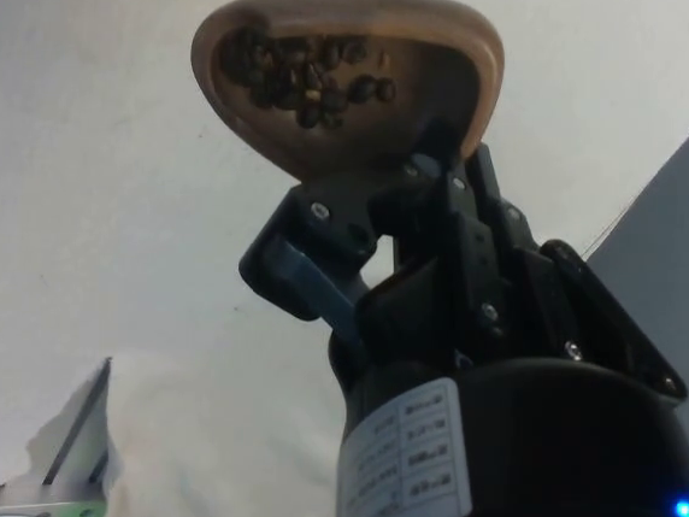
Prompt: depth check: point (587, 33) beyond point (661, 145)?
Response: No.

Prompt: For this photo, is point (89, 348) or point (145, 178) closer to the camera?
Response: Point (145, 178).

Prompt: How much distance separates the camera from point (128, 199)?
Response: 48.2 centimeters.

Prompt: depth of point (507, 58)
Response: 52.8 centimeters.

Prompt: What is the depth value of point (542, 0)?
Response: 50.3 centimeters.

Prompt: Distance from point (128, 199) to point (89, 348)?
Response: 14.5 centimeters.

